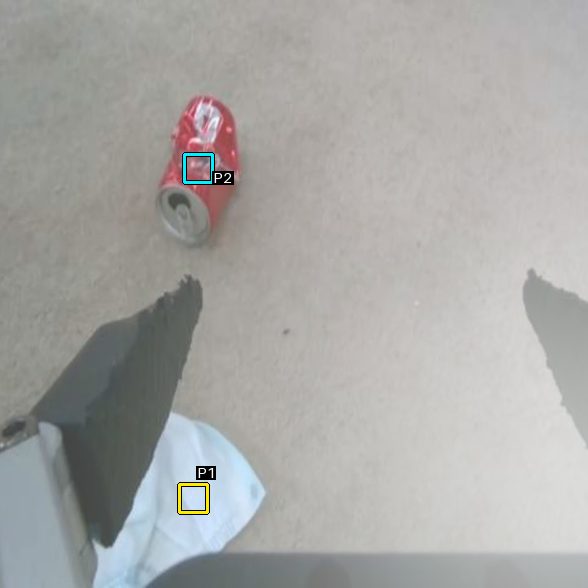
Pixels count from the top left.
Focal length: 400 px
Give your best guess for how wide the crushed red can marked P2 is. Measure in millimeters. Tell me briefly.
Approximately 74 millimeters.
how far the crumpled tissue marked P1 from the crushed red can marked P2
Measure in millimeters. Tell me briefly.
Roughly 236 millimeters in a straight line.
